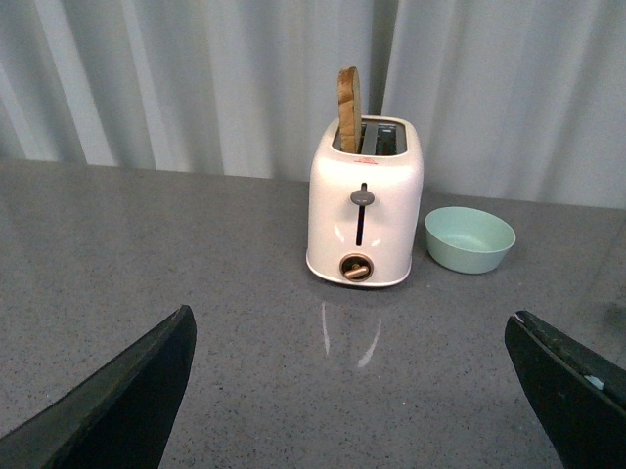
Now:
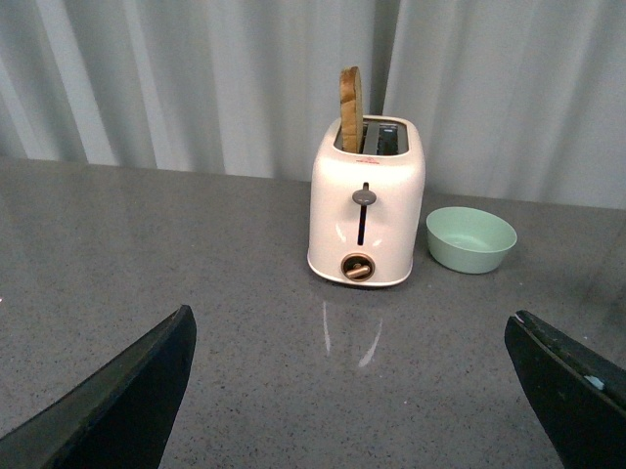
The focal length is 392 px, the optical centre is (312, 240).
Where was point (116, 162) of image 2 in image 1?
[115, 163]
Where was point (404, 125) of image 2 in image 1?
[402, 125]
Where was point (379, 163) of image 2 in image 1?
[377, 164]
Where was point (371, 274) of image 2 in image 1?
[369, 274]
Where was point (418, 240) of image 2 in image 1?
[416, 241]
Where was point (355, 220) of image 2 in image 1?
[353, 220]
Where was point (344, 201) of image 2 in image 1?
[343, 202]
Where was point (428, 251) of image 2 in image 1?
[427, 251]
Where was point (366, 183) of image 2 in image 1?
[364, 183]
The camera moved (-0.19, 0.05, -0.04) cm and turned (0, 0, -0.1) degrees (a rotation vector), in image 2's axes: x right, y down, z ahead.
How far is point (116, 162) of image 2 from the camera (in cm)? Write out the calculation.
Match in image 1: (115, 163)
Lens distortion: small
Without the rotation = (115, 163) rotated by (0, 0, 0.1) degrees = (115, 163)
Parallax in x = 115 − 116 = -1 px, too small to triangulate
Estimated depth ≈ 82.7 cm
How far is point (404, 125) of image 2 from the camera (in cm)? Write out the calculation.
Match in image 1: (402, 125)
Lens distortion: small
Without the rotation = (402, 125) rotated by (0, 0, 0.1) degrees = (402, 125)
Parallax in x = 402 − 404 = -2 px, too small to triangulate
Estimated depth ≈ 54.8 cm
